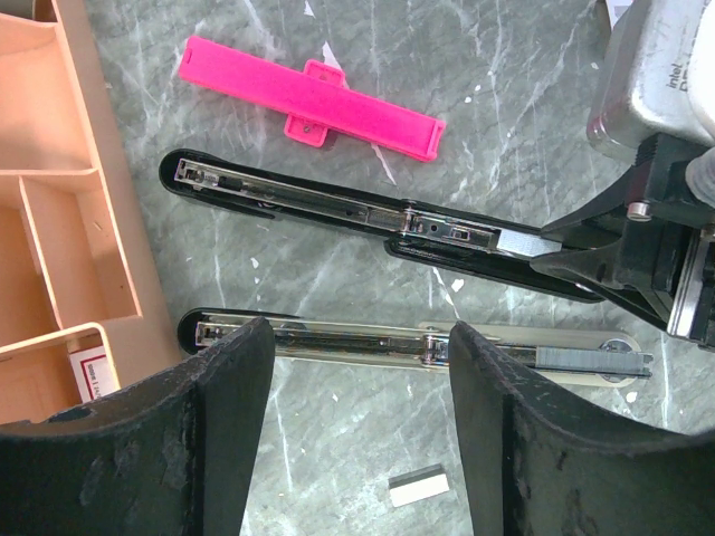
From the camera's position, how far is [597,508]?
0.05 metres

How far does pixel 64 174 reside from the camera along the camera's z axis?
0.25 m

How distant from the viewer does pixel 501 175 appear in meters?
0.31

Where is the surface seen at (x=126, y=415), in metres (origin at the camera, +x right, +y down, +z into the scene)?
(-0.035, 0.023, 0.075)

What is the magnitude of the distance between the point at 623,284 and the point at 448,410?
177mm

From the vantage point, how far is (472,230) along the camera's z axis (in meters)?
0.28

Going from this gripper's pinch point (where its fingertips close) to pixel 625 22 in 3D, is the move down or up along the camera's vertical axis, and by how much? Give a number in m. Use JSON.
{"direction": "up", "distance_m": 0.082}

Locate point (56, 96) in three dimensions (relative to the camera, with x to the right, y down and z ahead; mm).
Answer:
(-165, -94, 271)

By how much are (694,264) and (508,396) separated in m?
0.10

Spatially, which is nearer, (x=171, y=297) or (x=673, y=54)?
(x=673, y=54)

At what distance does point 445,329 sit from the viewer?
0.30 meters

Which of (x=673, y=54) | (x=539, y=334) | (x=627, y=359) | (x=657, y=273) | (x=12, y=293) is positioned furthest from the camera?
(x=539, y=334)

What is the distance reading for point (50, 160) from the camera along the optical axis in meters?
0.27

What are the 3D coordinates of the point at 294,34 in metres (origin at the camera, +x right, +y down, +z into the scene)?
(-0.040, -0.149, 0.309)

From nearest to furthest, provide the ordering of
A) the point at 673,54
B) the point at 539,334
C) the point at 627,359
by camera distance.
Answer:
the point at 673,54, the point at 627,359, the point at 539,334

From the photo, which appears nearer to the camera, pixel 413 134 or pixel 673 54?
pixel 673 54

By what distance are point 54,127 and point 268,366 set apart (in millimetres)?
216

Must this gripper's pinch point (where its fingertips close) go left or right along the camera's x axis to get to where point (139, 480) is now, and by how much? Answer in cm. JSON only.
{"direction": "left", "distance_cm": 3.1}

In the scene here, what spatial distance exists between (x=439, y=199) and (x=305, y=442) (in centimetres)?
17.5

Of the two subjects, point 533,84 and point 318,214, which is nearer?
point 318,214

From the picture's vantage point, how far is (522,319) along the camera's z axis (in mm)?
311

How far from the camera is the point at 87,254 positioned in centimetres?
27.7

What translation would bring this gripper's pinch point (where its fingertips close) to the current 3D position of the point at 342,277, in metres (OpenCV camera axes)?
(-0.010, -0.012, 0.156)

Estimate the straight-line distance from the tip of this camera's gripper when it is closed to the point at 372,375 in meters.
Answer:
0.16

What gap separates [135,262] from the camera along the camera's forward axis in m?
0.27

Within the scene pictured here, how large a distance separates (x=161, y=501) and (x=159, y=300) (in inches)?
9.05

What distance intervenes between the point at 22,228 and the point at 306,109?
0.18 m
